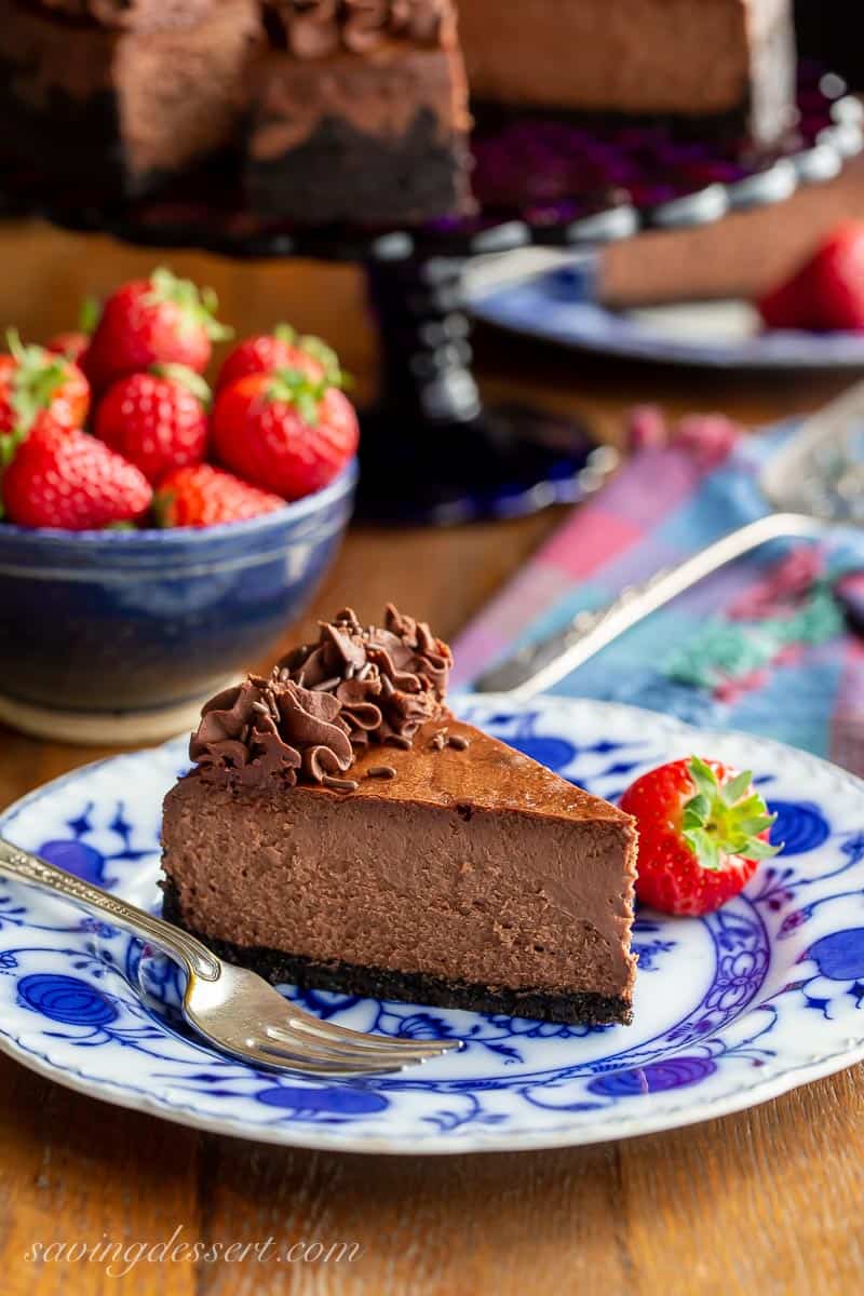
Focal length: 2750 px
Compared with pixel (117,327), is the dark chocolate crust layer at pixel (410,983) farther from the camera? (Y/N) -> N
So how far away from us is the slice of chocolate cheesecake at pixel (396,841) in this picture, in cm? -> 58.7 centimetres
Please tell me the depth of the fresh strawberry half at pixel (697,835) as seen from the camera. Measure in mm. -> 594 millimetres
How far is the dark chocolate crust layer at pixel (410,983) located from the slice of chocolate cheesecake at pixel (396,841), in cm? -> 3.2 centimetres
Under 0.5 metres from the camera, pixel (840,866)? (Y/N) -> N
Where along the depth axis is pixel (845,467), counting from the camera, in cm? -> 83.1 centimetres
